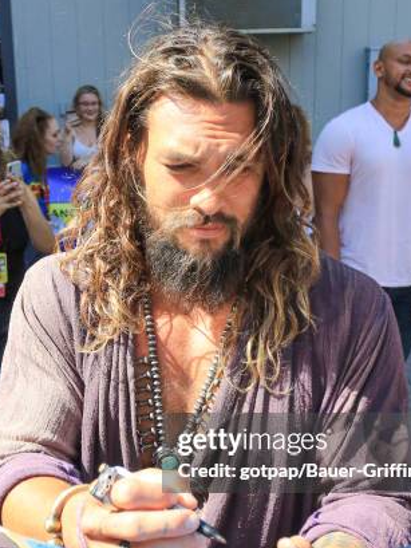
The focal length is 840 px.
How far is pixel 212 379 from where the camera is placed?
1438 mm

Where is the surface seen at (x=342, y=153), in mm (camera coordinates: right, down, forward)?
(650, -573, 4046)

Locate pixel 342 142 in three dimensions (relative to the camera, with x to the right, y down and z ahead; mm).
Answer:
(650, -624, 4047)

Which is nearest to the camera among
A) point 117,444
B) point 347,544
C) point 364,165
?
point 347,544

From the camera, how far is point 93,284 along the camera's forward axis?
150cm

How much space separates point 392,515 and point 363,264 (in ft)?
9.53

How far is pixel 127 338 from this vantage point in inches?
56.8

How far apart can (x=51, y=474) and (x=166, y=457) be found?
18 centimetres

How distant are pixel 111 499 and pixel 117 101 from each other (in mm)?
829

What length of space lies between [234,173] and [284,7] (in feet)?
19.9

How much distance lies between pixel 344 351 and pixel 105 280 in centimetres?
45

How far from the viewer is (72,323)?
4.77 ft

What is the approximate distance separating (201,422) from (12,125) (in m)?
6.33

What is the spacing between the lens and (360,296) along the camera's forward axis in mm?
1510

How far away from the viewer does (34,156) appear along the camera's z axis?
615 centimetres

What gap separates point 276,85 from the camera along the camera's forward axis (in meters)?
1.50

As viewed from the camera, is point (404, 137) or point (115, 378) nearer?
point (115, 378)

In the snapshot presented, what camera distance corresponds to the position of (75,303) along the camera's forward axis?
1.48 meters

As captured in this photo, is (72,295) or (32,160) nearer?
(72,295)

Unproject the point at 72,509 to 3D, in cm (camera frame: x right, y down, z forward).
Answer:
(-17, 31, 108)

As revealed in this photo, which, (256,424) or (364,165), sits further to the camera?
(364,165)

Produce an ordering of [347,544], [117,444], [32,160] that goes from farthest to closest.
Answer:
1. [32,160]
2. [117,444]
3. [347,544]

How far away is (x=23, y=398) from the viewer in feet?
4.45
